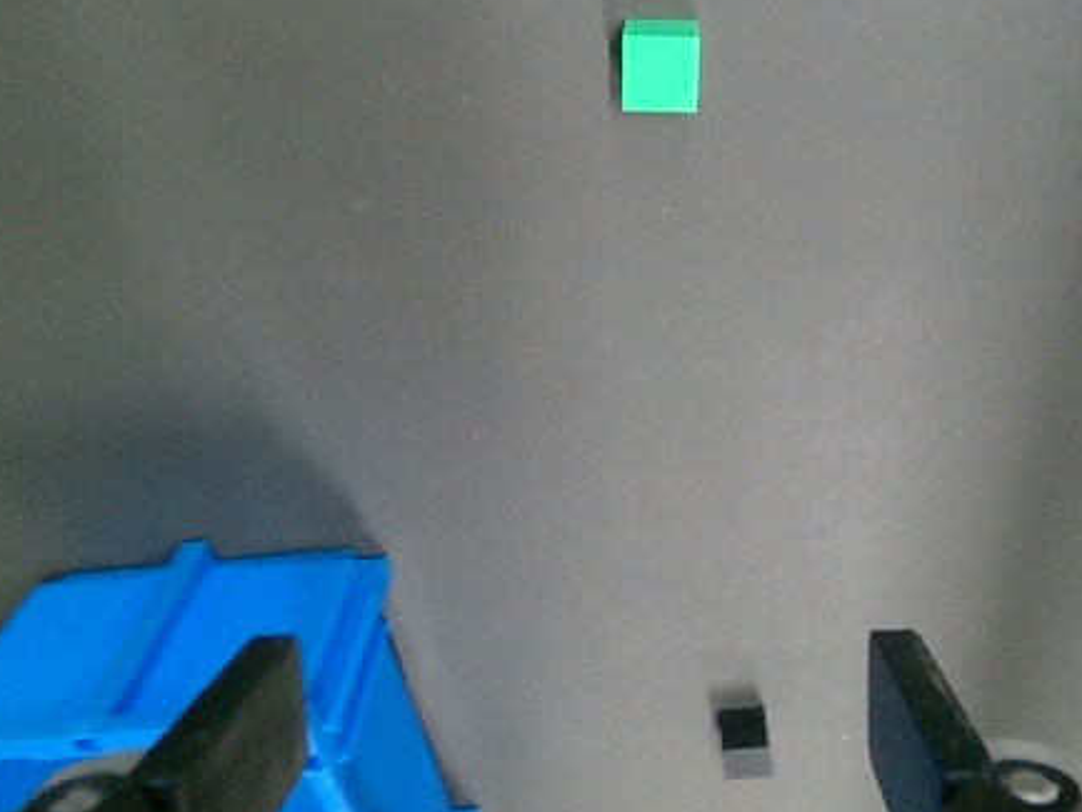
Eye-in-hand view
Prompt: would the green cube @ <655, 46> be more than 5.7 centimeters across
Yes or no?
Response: No

